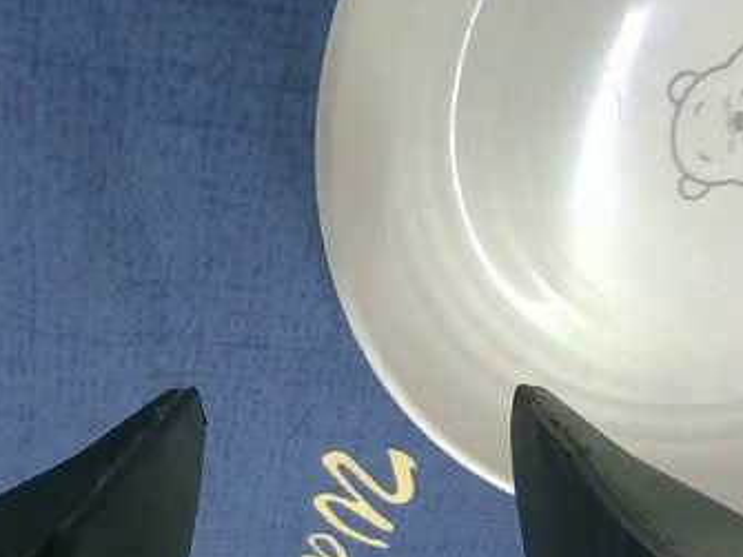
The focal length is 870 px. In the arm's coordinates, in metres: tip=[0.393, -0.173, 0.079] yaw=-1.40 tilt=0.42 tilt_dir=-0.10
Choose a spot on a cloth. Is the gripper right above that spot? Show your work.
Cloth: at (14, 7)
Going straight down, the gripper lands at: (337, 327)
Gap right in the image ≈ -0.059 m
Gap up in the image ≈ 0.061 m
Image right, in the arm's axes = (cos(yaw), sin(yaw)) = (cos(-1.40), sin(-1.40)) = (0.170, -0.985)
Image up, in the arm's axes = (-sin(yaw), cos(yaw)) = (0.985, 0.170)
Move = gap right × image right + gap up × image up = -0.059 × (0.170, -0.985) + 0.061 × (0.985, 0.170) = (0.050, 0.068) m
Target = tip + move = (0.393, -0.173) + (0.050, 0.068) = (0.443, -0.105) m
Length of the move = √(0.050² + 0.068²) = 0.084 m
Lined up (within 0.02 m)? 0.084 ≥ 0.02, so no
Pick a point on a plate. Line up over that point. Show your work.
Plate: at (684, 96)
Going straight down, the gripper lands at: (337, 327)
Gap right in the image ≈ 0.075 m
Gap up in the image ≈ 0.041 m
Image right, in the arm's axes = (cos(yaw), sin(yaw)) = (cos(-1.40), sin(-1.40)) = (0.170, -0.985)
Image up, in the arm's axes = (-sin(yaw), cos(yaw)) = (0.985, 0.170)
Move = gap right × image right + gap up × image up = 0.075 × (0.170, -0.985) + 0.041 × (0.985, 0.170) = (0.053, -0.067) m
Target = tip + move = (0.393, -0.173) + (0.053, -0.067) = (0.446, -0.240) m
Length of the move = √(0.053² + (-0.067)²) = 0.085 m
Lined up before the move (within 0.02 m)? 0.085 ≥ 0.02, so no
